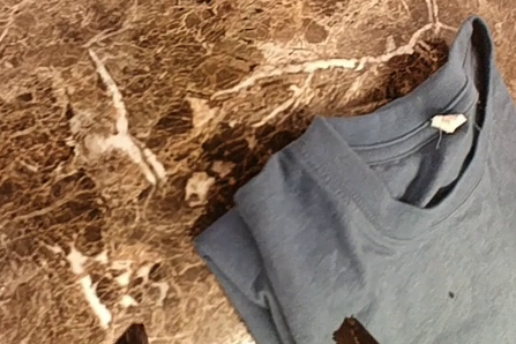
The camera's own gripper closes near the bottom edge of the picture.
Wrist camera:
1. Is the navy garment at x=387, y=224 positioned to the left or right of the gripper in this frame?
right
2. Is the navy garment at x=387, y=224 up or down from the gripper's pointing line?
down
